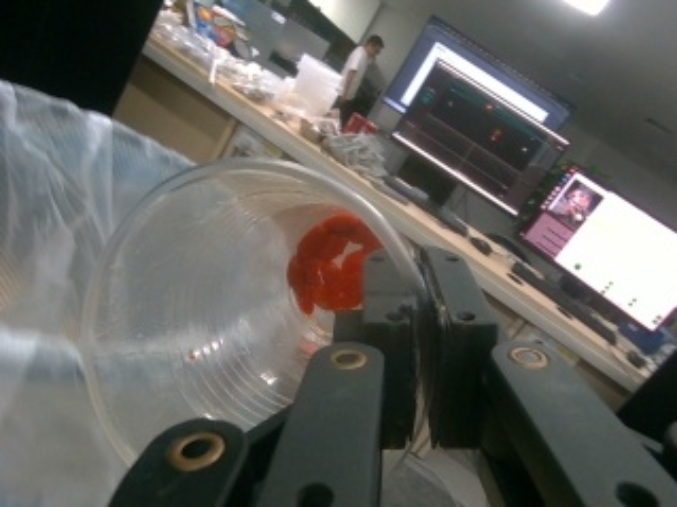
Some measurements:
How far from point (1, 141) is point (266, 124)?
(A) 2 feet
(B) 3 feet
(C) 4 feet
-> C
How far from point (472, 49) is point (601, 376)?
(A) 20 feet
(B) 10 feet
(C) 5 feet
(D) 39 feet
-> B
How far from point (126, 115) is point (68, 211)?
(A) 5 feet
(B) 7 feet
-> A
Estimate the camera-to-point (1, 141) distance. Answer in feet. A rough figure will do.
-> 1 foot
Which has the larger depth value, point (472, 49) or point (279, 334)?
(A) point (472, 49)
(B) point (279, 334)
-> A
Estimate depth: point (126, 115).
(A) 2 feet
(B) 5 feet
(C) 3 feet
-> B
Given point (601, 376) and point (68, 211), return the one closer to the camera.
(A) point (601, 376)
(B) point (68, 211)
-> B
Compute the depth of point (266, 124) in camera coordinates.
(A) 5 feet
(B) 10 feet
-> A
